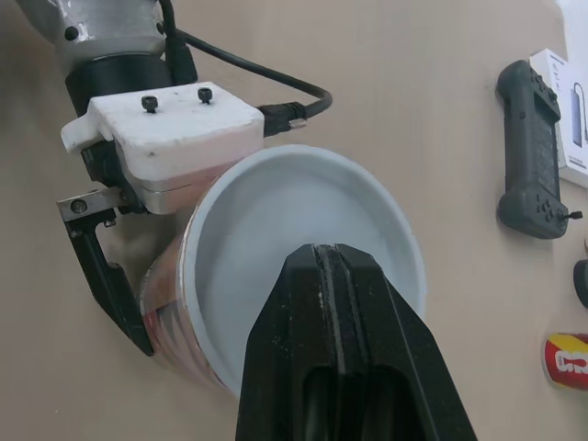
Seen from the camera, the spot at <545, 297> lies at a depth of 16 inches.
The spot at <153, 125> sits 5 inches from the camera.
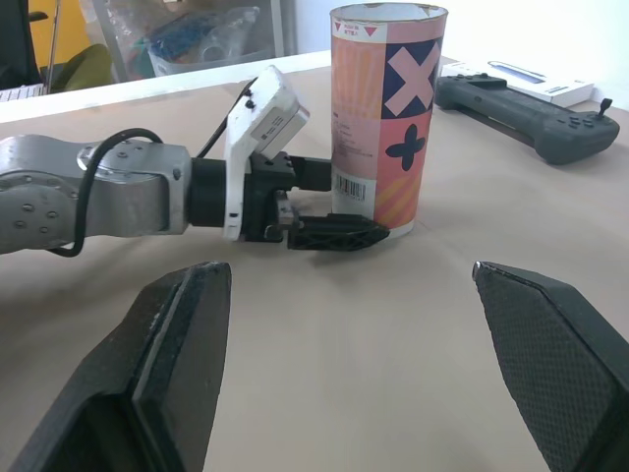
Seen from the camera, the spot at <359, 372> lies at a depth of 8 inches.
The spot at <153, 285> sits 3 inches from the camera.
